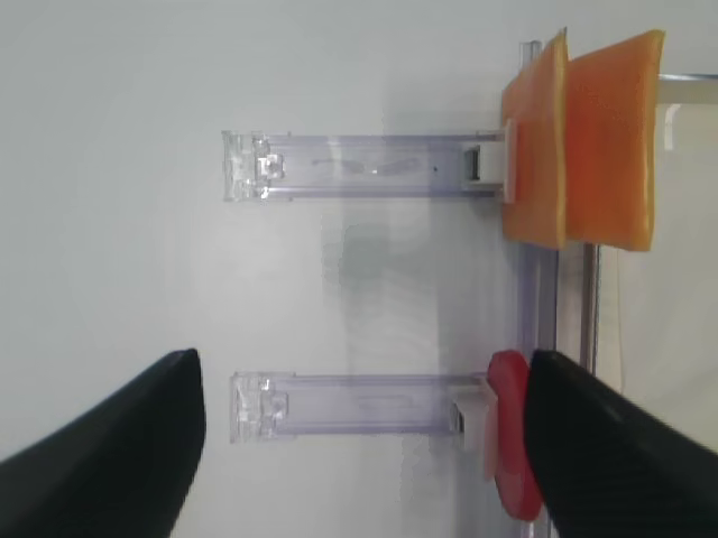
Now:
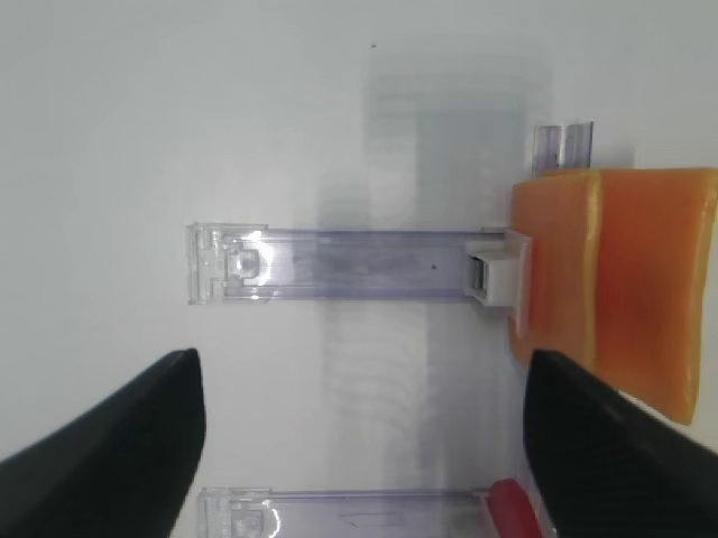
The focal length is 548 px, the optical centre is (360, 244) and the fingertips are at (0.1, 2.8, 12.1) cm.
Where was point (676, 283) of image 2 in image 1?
[631, 129]
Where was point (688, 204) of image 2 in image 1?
[638, 63]
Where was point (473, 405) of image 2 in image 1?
[473, 295]
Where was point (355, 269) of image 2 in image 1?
[367, 171]
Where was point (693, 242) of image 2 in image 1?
[643, 92]
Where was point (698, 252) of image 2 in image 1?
[647, 99]
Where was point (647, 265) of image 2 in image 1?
[609, 121]
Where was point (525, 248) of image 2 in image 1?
[509, 128]
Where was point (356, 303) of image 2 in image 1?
[368, 201]
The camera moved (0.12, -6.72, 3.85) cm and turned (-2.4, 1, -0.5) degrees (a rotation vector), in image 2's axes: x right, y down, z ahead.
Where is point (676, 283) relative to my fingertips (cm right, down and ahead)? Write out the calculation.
In image 1: (631, 129)
Lens distortion: small
With the camera's turn undone = (631, 129) rotated by (2.4, -1, 0.5) degrees = (623, 108)
Disparity in y = 108 − 283 = -175 px
Pixels from centre = 108 − 244 = -136 px
Depth = (focal length × move down − pixels from centre × move ahead) / disparity = (548 × (-6.72) − (-136) × 3.85) / (-175) = (-3682.56 − (-523.6)) / (-175) = -3158.96 / (-175) = 18.1 cm
Right of the camera = (x − centre x) × depth / focal length = (676 − 360) × 18.1 / 548 = 10.4 cm
Down from the camera = (y − centre y) × depth / focal length = (283 − 244) × 18.1 / 548 = 1.3 cm
From the fingertips = (right, down, depth) − fingertips = (10.4, 1.3, 18.1) − (0.1, 2.8, 12.1) = (10.3, -1.5, 6.0) cm
Between the fingers? no
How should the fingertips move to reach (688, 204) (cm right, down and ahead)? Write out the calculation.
In image 1: (638, 63)
Lens distortion: small
With the camera's turn undone = (638, 63) rotated by (2.4, -1, 0.5) degrees = (632, 41)
Disparity in y = 41 − 204 = -163 px
Pixels from centre = 41 − 244 = -203 px
Depth = (focal length × move down − pixels from centre × move ahead) / disparity = (548 × (-6.72) − (-203) × 3.85) / (-163) = (-3682.56 − (-781.55)) / (-163) = -2901.01 / (-163) = 17.8 cm
Right of the camera ≈ 10.5 cm
Down from the camera ≈ -1.3 cm
From the fingertips = (right, down, depth) − fingertips = (10.5, -1.3, 17.8) − (0.1, 2.8, 12.1) = (10.4, -4.1, 5.7) cm
Between the fingers? no
